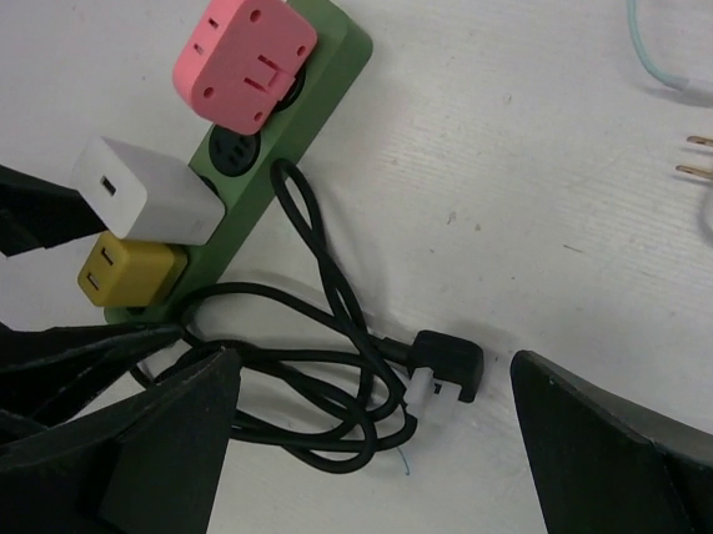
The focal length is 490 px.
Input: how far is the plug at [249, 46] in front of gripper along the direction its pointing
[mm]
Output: Approximately 150 millimeters
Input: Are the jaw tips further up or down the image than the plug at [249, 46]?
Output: Down
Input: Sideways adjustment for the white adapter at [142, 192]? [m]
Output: Left 0.112 meters
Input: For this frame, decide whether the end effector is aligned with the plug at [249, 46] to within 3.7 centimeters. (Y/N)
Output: N
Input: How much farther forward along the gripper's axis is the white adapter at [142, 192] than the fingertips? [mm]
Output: Approximately 109 millimeters
